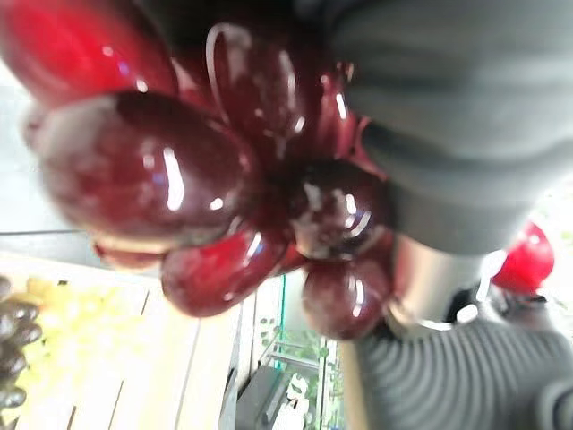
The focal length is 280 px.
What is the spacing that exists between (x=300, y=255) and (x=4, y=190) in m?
0.284

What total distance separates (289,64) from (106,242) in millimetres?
61

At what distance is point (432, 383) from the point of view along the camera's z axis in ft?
0.276

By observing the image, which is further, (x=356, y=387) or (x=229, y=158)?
(x=356, y=387)

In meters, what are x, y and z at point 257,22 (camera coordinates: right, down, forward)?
(-0.008, -0.047, 0.063)

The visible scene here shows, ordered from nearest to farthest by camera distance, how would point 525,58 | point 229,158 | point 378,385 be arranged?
point 525,58
point 229,158
point 378,385

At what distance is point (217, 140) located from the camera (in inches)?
2.53

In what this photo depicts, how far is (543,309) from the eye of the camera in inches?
4.11

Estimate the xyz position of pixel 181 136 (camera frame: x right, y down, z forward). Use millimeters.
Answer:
(-24, -20, 60)

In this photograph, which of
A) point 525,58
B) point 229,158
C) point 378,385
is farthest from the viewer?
point 378,385

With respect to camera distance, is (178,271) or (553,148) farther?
(178,271)

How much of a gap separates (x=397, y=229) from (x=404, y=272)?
0.040 feet

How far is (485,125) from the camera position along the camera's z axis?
4.4 centimetres

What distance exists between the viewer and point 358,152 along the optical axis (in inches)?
3.28

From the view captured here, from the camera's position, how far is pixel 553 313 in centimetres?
10.2

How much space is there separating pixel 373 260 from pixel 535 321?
6.4 cm

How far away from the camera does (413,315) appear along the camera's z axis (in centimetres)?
7.7

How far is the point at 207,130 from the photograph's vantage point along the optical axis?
2.50 inches

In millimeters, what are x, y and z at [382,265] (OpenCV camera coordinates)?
(27, 10, 85)

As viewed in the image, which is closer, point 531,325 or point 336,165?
point 336,165

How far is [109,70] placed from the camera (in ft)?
0.199

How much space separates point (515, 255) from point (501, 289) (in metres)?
0.017

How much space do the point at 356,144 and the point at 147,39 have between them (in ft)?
0.192
